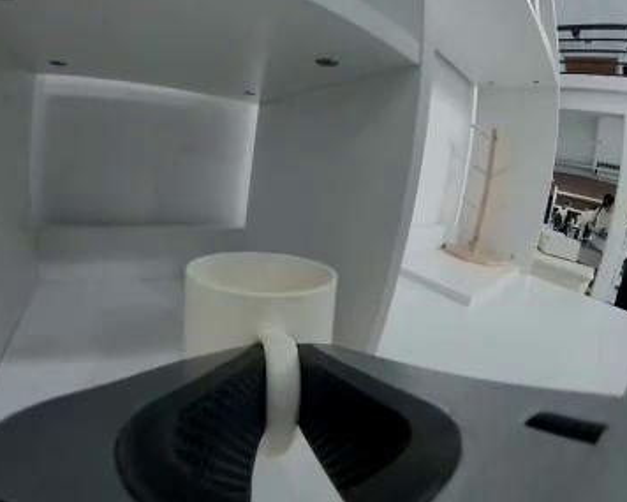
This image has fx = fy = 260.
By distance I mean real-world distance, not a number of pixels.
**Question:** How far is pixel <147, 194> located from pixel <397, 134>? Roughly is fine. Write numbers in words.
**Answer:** Twenty-eight centimetres.

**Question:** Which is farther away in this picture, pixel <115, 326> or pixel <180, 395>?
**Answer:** Pixel <115, 326>.

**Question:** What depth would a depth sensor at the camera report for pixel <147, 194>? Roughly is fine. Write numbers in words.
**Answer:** Twenty-eight centimetres.

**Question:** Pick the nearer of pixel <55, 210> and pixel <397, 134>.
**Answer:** Pixel <397, 134>.

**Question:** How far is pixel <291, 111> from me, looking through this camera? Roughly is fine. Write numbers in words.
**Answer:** Twenty-four centimetres.

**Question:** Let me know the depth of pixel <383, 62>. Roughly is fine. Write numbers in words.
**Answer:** Fourteen centimetres.

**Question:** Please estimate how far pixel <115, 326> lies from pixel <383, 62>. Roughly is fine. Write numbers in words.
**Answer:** Thirty centimetres.

